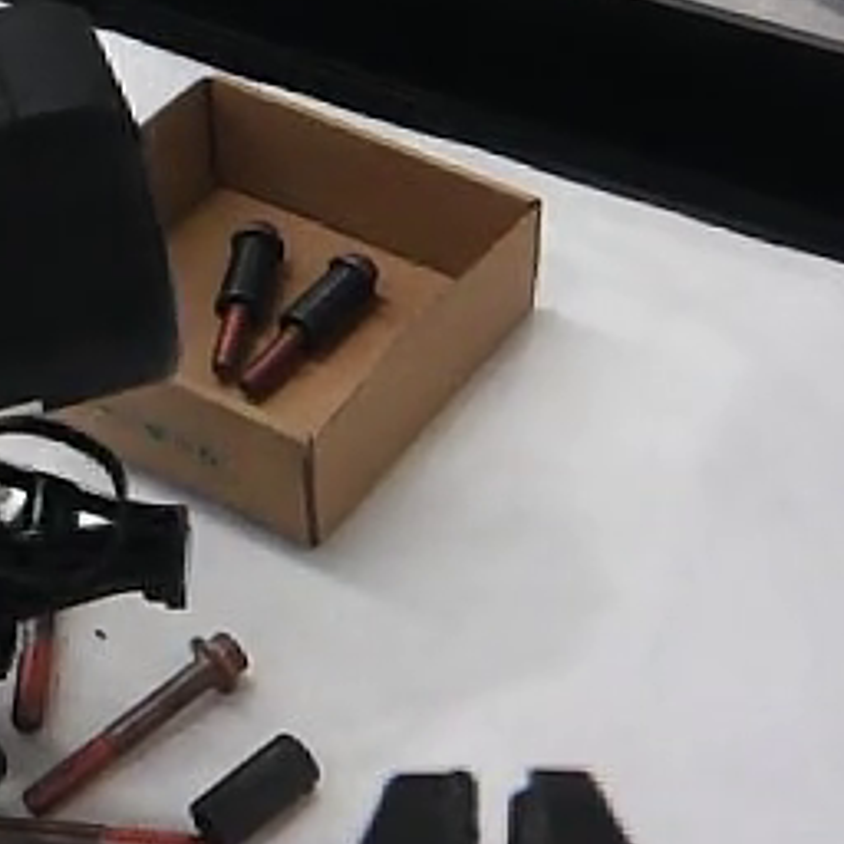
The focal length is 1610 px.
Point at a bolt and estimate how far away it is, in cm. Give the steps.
Pixel: (212, 667)
Edge pixels: (27, 789), (238, 648)
Size in pixels = √((238 − 27)² + (789 − 648)²) = 254 px
True size ≈ 7.0 cm
Depth = focal length × true size / size in pixels = 1610 × 7.0 / 254 = 44.4 cm
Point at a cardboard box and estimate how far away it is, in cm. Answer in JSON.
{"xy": [235, 156], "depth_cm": 63.1}
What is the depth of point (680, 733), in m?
0.476
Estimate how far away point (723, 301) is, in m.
0.607
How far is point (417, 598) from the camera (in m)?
0.507
